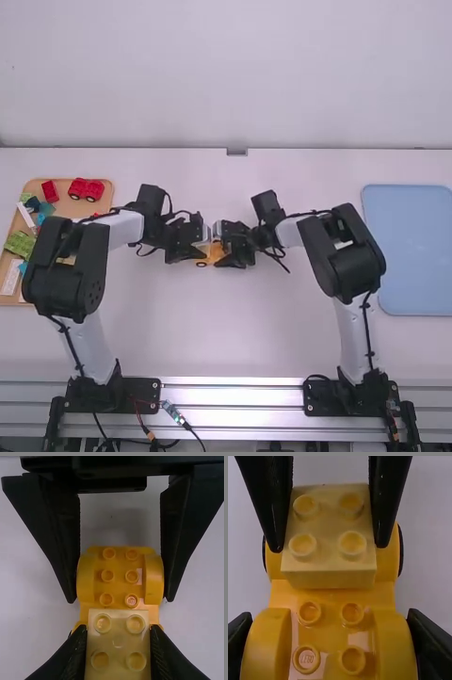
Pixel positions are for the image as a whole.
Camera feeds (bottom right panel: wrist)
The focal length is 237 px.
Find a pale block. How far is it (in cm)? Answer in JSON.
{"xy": [328, 538], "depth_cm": 8.9}
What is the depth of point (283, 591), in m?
0.105
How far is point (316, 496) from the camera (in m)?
0.097
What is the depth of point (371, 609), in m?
0.097
